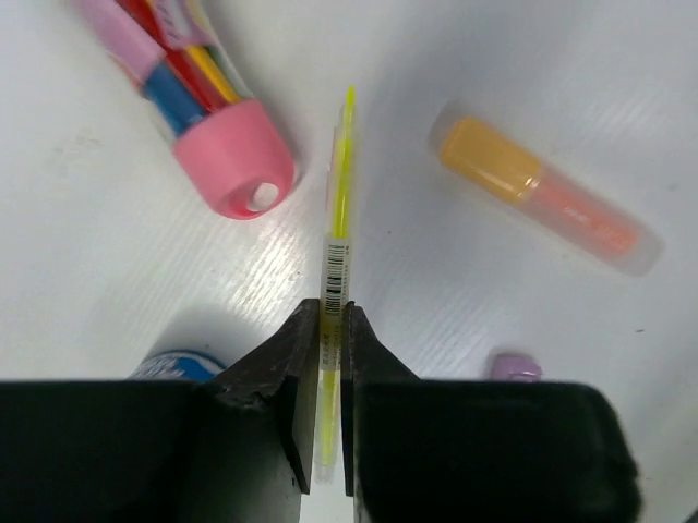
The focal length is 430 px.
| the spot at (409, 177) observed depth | 20.6 centimetres |
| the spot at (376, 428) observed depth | 3.2 centimetres |
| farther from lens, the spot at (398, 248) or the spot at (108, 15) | the spot at (398, 248) |
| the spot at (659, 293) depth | 21.8 centimetres |
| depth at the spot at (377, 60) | 19.6 centimetres |
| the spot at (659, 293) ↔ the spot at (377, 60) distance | 18.4 centimetres |
